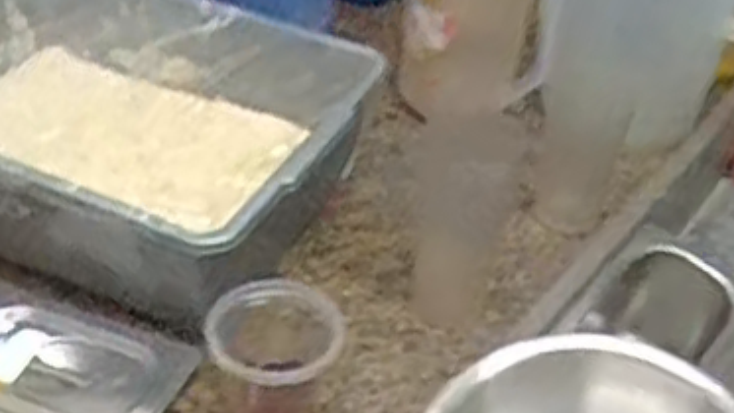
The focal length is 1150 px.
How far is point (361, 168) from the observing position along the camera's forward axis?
103.4 cm

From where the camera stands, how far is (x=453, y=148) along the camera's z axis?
1.086 meters

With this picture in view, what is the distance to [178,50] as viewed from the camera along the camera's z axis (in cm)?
106.9

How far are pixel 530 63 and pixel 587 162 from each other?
0.375 feet

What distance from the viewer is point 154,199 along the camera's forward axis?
0.969 meters

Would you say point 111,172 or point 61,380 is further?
point 111,172

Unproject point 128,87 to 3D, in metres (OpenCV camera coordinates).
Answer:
(-0.225, -0.113, 1.096)

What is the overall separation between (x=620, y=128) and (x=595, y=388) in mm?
499

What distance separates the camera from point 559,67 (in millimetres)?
1111

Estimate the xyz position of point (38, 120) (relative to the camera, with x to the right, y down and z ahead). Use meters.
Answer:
(-0.300, -0.078, 1.063)

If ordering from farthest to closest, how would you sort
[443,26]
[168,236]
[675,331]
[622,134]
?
[622,134] > [443,26] > [675,331] > [168,236]

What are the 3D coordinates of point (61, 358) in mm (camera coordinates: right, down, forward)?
(-222, 111, 845)

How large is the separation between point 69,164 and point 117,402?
27.3 cm

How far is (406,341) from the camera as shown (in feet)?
2.976

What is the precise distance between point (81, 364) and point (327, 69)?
32.3 cm

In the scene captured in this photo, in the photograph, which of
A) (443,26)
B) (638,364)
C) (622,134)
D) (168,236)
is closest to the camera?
(638,364)

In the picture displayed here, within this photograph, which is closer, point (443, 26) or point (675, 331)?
point (675, 331)

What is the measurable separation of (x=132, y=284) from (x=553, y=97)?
481mm

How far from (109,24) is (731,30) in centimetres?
58.9

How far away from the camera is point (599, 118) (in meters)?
1.138

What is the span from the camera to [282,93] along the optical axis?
1.034m

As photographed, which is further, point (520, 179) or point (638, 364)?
point (520, 179)

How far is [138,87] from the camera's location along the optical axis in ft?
3.588
